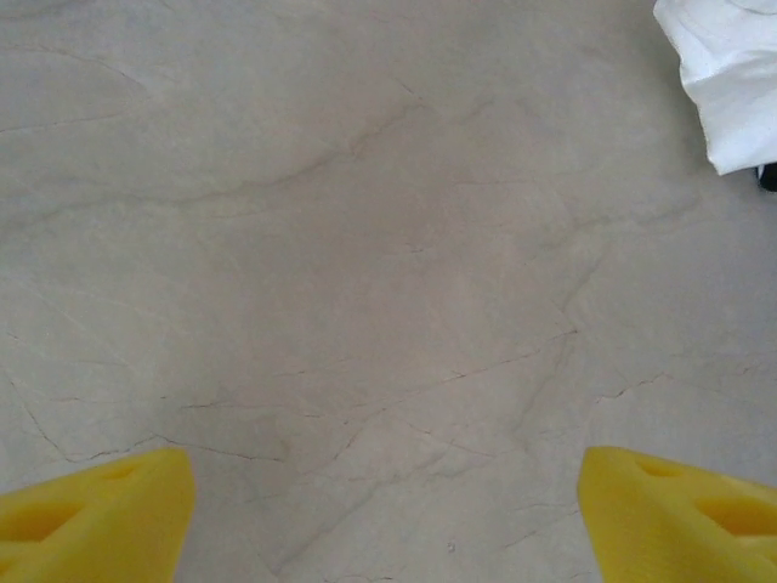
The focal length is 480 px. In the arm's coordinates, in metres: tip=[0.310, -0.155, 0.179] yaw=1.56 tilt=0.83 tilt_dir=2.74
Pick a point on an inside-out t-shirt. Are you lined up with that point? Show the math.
Inside-out t-shirt: at (729, 85)
Going straight down, the gripper lands at: (259, 453)
Offset right in the picture: about 0.334 m
Offset up in the picture: about 0.270 m
Picture right, in the arm's axes = (cos(yaw), sin(yaw)) = (cos(1.56), sin(1.56)) = (0.011, 1.000)
Picture up, in the arm's axes = (-sin(yaw), cos(yaw)) = (-1.000, 0.011)
Move = offset right * picture right + offset up * picture up = 0.334 * (0.011, 1.000) + 0.270 * (-1.000, 0.011) = (-0.266, 0.337) m
Target = tip + move = (0.310, -0.155) + (-0.266, 0.337) = (0.044, 0.182) m
Distance to move = sqrt((-0.266)^2 + 0.337^2) = 0.429 m
Lined up (within 0.02 m)? 0.429 >= 0.02, so no
